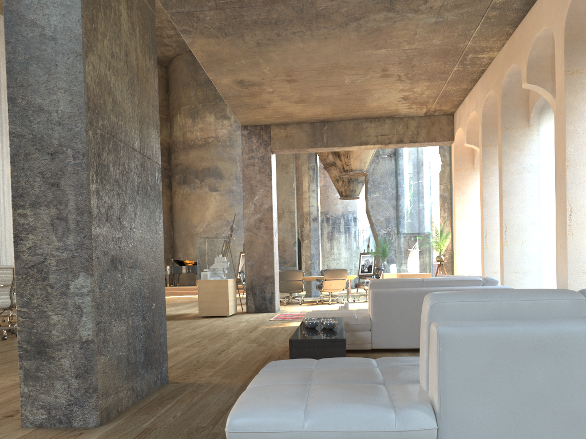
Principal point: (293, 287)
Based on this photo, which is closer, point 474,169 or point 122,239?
point 122,239

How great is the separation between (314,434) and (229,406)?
1549 millimetres

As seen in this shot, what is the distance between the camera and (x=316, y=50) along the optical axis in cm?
690

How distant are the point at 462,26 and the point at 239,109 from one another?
429cm

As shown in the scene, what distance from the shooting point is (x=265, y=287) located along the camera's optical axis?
10368mm

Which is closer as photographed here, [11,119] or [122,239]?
[11,119]

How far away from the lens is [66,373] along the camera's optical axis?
2.71m

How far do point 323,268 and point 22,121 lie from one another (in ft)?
69.4

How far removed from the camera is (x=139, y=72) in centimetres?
340

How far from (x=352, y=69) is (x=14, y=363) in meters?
6.04

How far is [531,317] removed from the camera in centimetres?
168

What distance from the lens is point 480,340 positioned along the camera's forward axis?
1.58 m

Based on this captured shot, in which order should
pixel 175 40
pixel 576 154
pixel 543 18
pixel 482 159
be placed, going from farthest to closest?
pixel 175 40
pixel 482 159
pixel 543 18
pixel 576 154

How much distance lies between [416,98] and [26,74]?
298 inches

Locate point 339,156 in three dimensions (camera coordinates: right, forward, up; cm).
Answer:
(134, 1449, 378)

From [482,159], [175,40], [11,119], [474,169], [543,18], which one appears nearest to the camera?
[11,119]

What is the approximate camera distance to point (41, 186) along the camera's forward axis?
269 cm

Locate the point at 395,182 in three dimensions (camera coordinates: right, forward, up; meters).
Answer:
(3.35, 16.39, 3.42)

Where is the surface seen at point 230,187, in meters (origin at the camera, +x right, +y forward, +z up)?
(-2.97, 24.10, 4.81)

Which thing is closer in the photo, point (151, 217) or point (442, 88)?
point (151, 217)

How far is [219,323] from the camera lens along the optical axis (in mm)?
8312

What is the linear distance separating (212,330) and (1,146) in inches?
451

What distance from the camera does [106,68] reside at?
2899 mm
